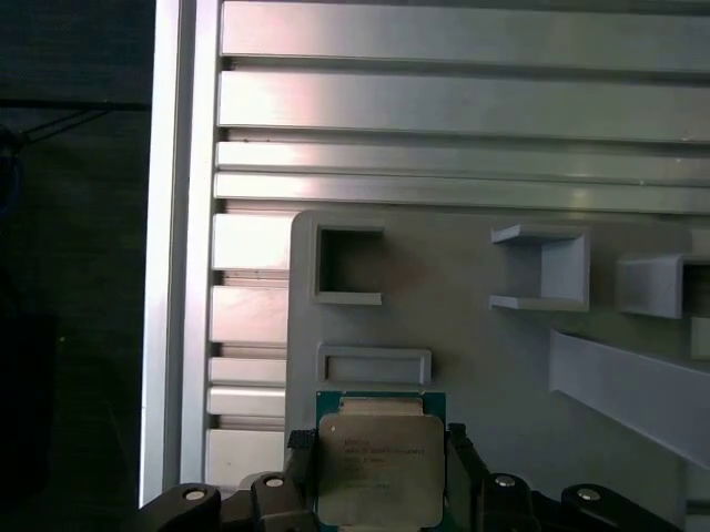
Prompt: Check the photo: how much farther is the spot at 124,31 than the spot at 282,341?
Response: 89 centimeters

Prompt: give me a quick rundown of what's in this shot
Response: A black gripper at the bottom edge is holding a CPU with a metal lid and green substrate. Behind it is a grey fixture plate with several raised holders and a rectangular recess, sitting on a slotted silver metal surface. The left side of the view is dark, with a few cables visible.

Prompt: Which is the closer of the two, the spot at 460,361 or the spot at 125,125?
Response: The spot at 460,361

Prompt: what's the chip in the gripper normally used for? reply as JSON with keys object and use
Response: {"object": "CPU", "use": "running a computer's instructions and processing data"}

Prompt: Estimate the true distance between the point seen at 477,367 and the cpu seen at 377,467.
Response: 11 centimeters

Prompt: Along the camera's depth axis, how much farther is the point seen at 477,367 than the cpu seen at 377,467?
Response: 9 centimeters

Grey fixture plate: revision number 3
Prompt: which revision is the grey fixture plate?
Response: Revision 3

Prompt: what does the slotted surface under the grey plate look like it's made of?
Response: It looks like bare metal, probably aluminium.

